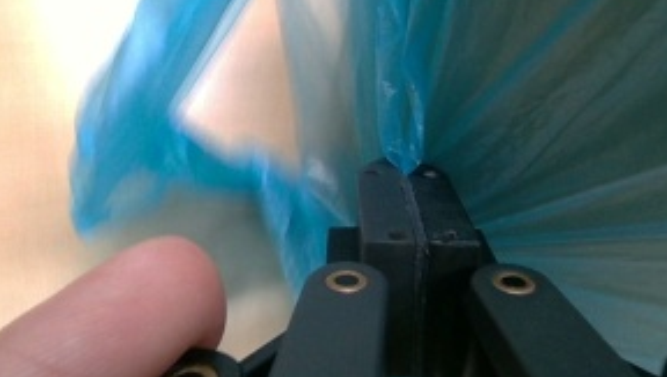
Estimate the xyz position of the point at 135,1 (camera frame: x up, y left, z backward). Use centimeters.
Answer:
(7.5, 7.9, -20.1)

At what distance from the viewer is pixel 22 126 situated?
15.1 cm

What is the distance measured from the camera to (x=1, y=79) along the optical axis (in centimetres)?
15.8

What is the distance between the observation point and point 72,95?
6.40 inches

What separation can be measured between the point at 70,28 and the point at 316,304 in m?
0.163

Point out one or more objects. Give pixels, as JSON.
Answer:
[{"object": "blue bag", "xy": [603, 70]}]

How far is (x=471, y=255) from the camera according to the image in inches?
3.03

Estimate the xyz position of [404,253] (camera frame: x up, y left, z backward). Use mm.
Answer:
(-10, -11, -78)

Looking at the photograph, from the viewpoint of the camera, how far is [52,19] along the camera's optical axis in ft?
0.595

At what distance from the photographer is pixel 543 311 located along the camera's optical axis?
0.212 feet

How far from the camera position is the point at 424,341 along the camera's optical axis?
0.081m

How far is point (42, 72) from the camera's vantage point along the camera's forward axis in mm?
164
